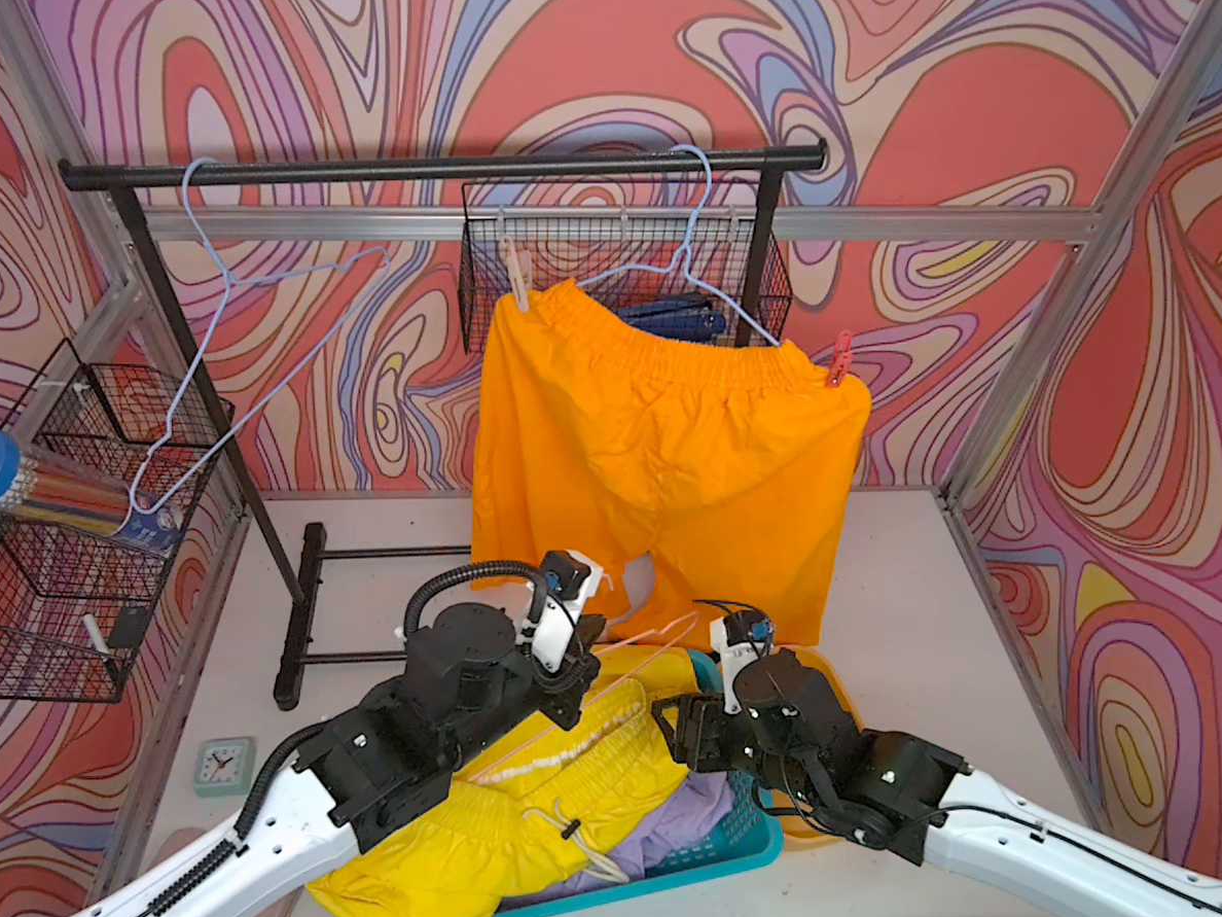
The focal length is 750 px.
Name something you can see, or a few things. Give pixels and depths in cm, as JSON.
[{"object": "black clothes rack", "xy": [306, 660], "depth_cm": 102.2}, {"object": "red clothespin", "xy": [845, 355], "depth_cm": 64.8}, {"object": "beige clothespin", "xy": [522, 269], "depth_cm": 76.3}]
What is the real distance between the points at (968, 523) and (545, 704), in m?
0.954
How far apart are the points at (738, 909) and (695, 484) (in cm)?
46.5
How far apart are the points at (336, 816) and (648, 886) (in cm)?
38.9
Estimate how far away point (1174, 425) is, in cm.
81.9
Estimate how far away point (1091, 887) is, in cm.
46.4
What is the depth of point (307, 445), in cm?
118.7
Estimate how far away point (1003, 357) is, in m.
1.074
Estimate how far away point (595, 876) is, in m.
0.772
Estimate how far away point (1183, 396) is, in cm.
80.6
